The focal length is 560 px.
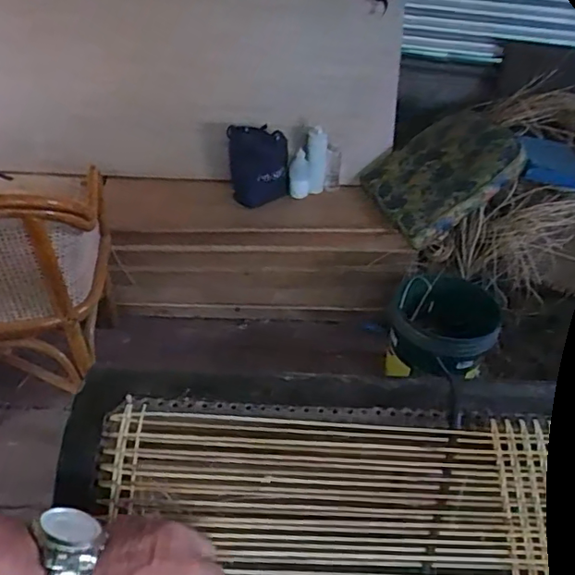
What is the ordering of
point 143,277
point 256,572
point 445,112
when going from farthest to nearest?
point 445,112
point 143,277
point 256,572

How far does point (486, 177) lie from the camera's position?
1.551 meters

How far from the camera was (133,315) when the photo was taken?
6.115 feet

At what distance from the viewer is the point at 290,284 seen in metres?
1.817

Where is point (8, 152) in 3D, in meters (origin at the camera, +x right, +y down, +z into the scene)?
(-0.984, -0.478, 1.967)

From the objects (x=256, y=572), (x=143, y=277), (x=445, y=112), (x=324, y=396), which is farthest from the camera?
(x=445, y=112)

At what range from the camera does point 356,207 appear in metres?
1.816

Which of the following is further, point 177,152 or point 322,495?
point 177,152

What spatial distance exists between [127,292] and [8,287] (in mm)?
620

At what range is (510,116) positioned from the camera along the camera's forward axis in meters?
1.834

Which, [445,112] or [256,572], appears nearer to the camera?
[256,572]

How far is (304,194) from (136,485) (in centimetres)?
151.4

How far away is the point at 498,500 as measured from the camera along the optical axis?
458 millimetres

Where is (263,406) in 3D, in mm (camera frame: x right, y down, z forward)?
(-21, 104, 486)

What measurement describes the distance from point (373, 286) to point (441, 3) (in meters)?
0.986

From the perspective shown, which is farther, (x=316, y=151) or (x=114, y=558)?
(x=316, y=151)

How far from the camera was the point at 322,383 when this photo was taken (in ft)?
1.709

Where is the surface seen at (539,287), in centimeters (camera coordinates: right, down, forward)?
(76.6, -0.1, 169.3)

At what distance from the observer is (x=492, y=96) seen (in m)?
1.932

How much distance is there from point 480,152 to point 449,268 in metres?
0.359

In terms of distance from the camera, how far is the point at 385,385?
512mm

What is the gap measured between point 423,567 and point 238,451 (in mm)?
171

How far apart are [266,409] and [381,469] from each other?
10.8 cm
